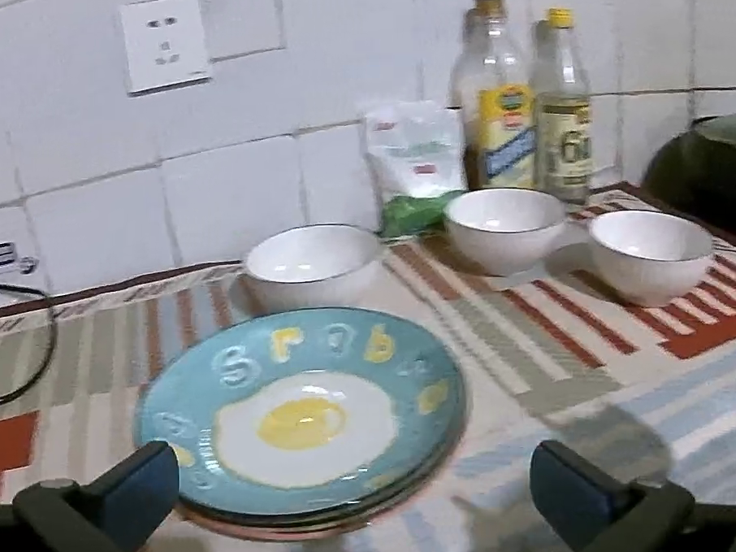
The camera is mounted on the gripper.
If the image centre were the origin and the x-axis pointed right, would the white bowl at pixel column 487, row 236's x value be positive or negative?
1) positive 2) negative
1

If you had to point to where the white bowl at pixel column 487, row 236 isn't, would you point left or right of centre?
1) right 2) left
2

